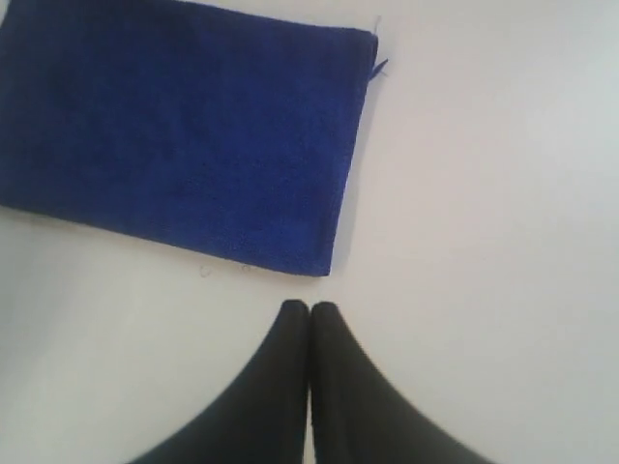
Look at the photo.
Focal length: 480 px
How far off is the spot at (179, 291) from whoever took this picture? 13.7 in
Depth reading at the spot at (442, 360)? 12.7 in
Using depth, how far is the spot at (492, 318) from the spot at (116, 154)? 11.7 in
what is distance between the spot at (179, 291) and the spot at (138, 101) 5.9 in
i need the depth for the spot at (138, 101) 14.6 in
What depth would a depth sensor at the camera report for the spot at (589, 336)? 12.5 in
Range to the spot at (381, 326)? 13.0 in
